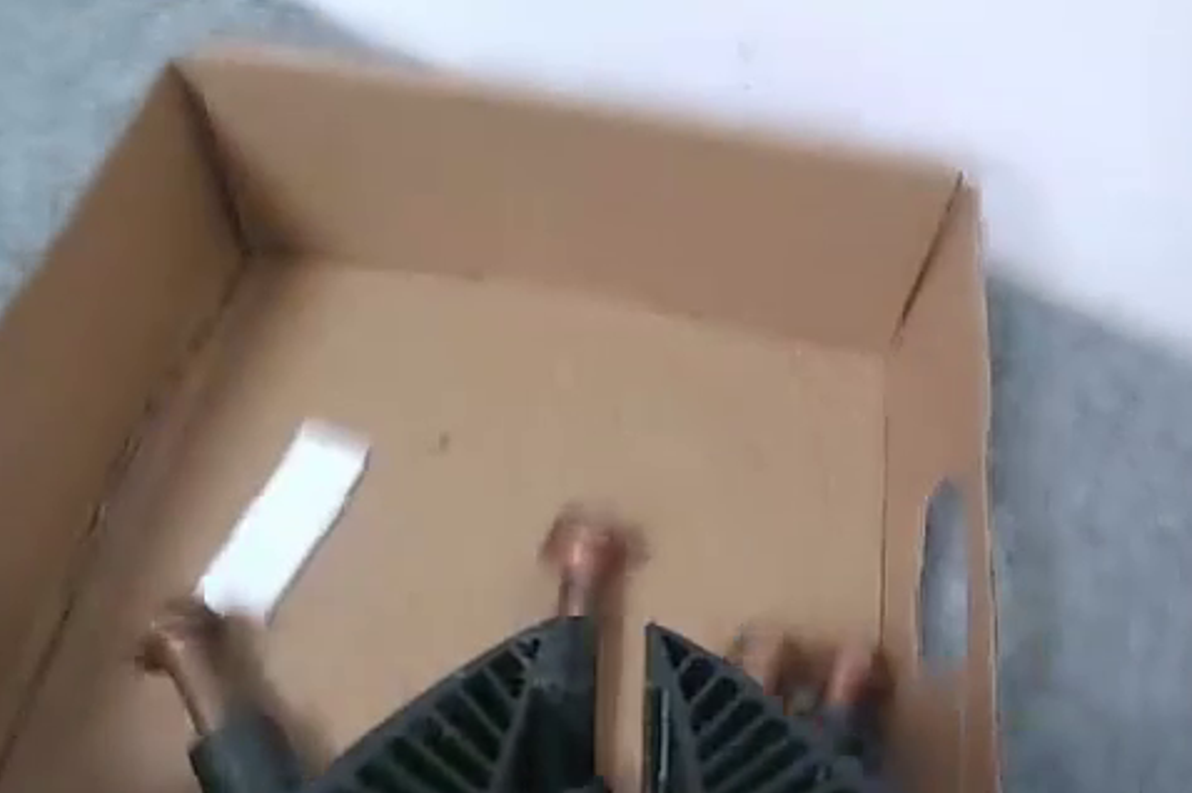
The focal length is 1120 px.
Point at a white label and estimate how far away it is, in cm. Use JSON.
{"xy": [285, 519], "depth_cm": 26.6}
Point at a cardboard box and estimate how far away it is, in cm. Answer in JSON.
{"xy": [564, 170], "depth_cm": 27.9}
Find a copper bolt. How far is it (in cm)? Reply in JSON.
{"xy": [584, 544], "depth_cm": 25.6}
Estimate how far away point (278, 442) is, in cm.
27.9
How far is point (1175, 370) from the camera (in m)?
0.332
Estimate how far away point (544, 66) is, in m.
0.355
